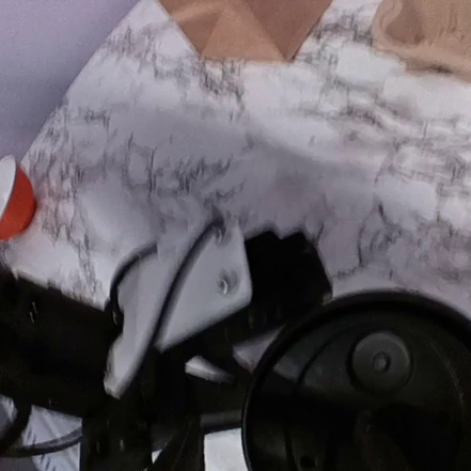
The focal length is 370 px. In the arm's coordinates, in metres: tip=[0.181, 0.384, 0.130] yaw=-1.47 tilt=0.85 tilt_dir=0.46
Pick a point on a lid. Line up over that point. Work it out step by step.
Lid: at (394, 358)
Going straight down, the gripper lands at: (306, 426)
Gap right in the image: about 0.030 m
Gap up in the image: about 0.023 m
Image right, in the arm's axes = (cos(yaw), sin(yaw)) = (cos(-1.47), sin(-1.47)) = (0.101, -0.995)
Image up, in the arm's axes = (-sin(yaw), cos(yaw)) = (0.995, 0.101)
Move = gap right * image right + gap up * image up = 0.030 * (0.101, -0.995) + 0.023 * (0.995, 0.101) = (0.026, -0.028) m
Goal = tip + move = (0.181, 0.384) + (0.026, -0.028) = (0.207, 0.356) m
Length of the move = sqrt(0.026^2 + (-0.028)^2) = 0.038 m
Already lined up (within 0.02 m)? 0.038 >= 0.02, so no
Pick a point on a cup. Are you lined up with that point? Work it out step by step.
Cup: at (5, 205)
Going straight down, the gripper lands at: (306, 426)
Gap right in the image: about -0.359 m
Gap up in the image: about 0.184 m
Image right, in the arm's axes = (cos(yaw), sin(yaw)) = (cos(-1.47), sin(-1.47)) = (0.101, -0.995)
Image up, in the arm's axes = (-sin(yaw), cos(yaw)) = (0.995, 0.101)
Move = gap right * image right + gap up * image up = -0.359 * (0.101, -0.995) + 0.184 * (0.995, 0.101) = (0.147, 0.376) m
Goal = tip + move = (0.181, 0.384) + (0.147, 0.376) = (0.328, 0.760) m
Length of the move = sqrt(0.147^2 + 0.376^2) = 0.404 m
Lined up (within 0.02 m)? 0.404 >= 0.02, so no
